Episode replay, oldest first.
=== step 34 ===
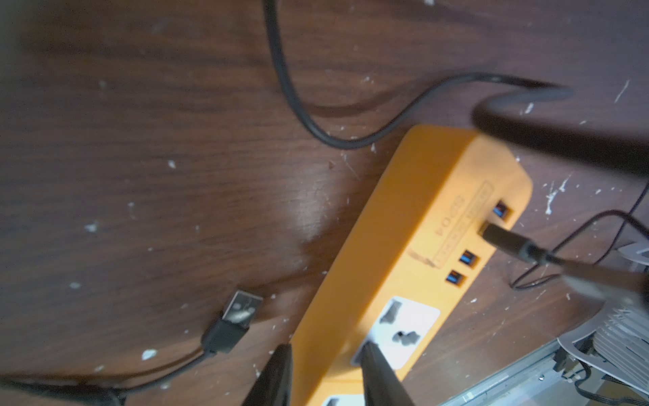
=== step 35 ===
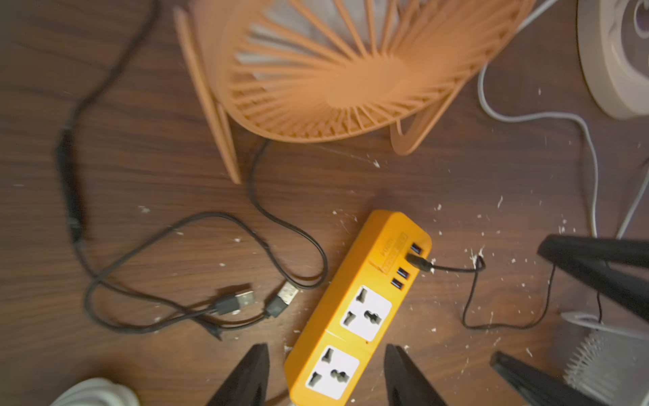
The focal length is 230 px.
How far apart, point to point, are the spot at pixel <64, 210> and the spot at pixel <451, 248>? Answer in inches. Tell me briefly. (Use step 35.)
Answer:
Somewhere around 12.5 inches.
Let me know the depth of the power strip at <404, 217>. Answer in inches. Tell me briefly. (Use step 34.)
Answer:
Around 3.5 inches.
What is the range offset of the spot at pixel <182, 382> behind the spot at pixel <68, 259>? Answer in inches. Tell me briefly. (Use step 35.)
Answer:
Around 1.0 inches deeper.
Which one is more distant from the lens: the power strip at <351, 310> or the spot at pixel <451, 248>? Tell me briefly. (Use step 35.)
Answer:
The more distant is the spot at pixel <451, 248>.
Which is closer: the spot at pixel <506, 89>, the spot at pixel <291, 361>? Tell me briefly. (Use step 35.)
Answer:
That's the spot at pixel <291, 361>.
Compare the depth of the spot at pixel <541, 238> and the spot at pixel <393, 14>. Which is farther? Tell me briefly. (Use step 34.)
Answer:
It would be the spot at pixel <541, 238>.
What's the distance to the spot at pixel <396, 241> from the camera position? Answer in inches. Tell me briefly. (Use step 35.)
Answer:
Depth: 7.5 inches.
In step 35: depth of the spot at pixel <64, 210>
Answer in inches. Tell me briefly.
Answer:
Roughly 5.6 inches from the viewpoint.
